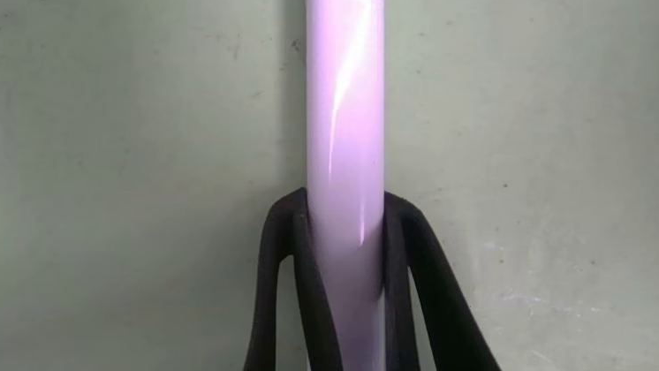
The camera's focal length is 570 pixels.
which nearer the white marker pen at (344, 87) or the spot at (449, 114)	The white marker pen at (344, 87).
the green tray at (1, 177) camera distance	12.6 centimeters.
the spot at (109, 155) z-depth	12.7 centimeters.
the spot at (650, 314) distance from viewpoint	13.6 centimeters.
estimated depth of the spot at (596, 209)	13.5 centimeters.
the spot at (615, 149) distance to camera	13.5 centimeters.
